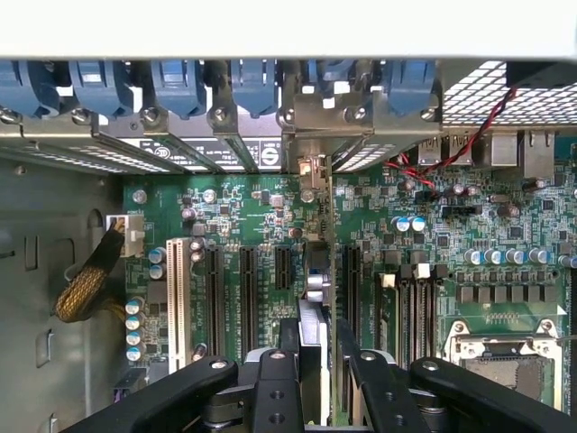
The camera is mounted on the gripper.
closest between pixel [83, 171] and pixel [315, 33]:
pixel [315, 33]
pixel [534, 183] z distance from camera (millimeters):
211
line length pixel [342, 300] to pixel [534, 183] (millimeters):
135
